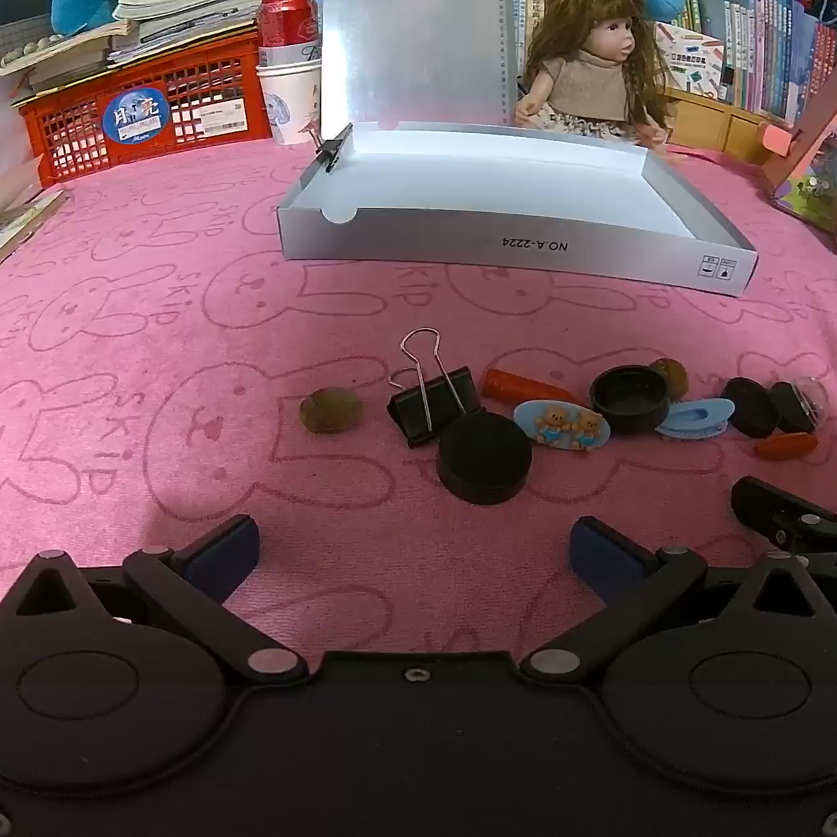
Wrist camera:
- From the camera's view, is it untrue that the black binder clip near <436, 403> is not to the left of the blue hair clip near <695, 419>?
[A] yes
[B] no
- [A] yes
- Moving a pointer leftward across the image, is the black binder clip near <436, 403> reached after the open black lid?
[A] yes
[B] no
- [A] yes
- Moving sideways, through which edge could the open black lid leave the frame after the shorter trip: left or right?
[A] left
[B] right
- [B] right
- If I tell someone standing where the camera is to look left of the blue bear clip near <562, 425> to find the walnut, is that correct advice?
[A] yes
[B] no
- [A] yes
- To carry something from the walnut over to the blue hair clip near <695, 419>, which direction in the camera image does the arm travel, right or left?
[A] right
[B] left
- [A] right
